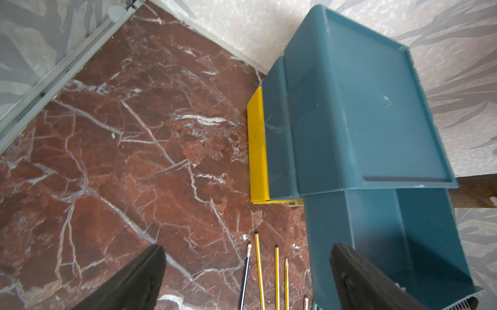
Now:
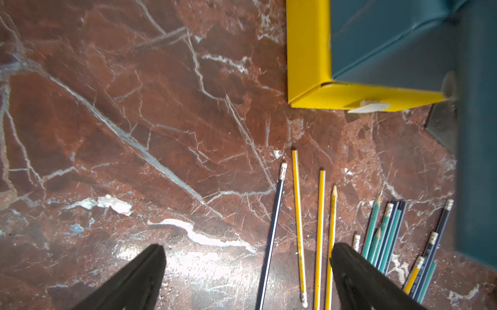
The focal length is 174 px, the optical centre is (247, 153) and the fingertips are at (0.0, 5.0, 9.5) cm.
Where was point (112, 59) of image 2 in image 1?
[140, 183]
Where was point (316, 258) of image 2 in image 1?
out of view
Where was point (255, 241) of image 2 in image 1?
[229, 309]
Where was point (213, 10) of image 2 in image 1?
[205, 147]
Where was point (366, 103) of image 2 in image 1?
[297, 203]
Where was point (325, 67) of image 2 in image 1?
[266, 192]
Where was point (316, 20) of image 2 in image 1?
[261, 164]
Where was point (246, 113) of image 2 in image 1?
[223, 209]
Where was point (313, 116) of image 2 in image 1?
[268, 208]
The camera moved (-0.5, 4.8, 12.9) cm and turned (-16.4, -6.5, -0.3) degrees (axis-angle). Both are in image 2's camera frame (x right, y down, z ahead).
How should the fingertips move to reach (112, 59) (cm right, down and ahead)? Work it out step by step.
In image 1: (140, 183)
Lens distortion: small, but non-square pixels can throw off triangulation
Estimated depth ≈ 17.6 cm
Right of the camera ≈ -13.6 cm
Down from the camera ≈ -8.9 cm
From the fingertips = (right, down, depth) - fingertips = (-13.6, -8.9, 17.6) - (0.0, 5.0, 9.5) = (-13.6, -13.9, 8.1) cm
Between the fingers? no
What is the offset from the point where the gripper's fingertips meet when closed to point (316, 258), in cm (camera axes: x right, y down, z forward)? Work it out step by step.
In image 1: out of view, so can't triangulate
Estimated depth ≈ 23.2 cm
Right of the camera ≈ 9.2 cm
Down from the camera ≈ 13.0 cm
From the fingertips = (right, down, depth) - fingertips = (9.2, 13.0, 23.2) - (0.0, 5.0, 9.5) = (9.2, 8.0, 13.7) cm
Between the fingers? no
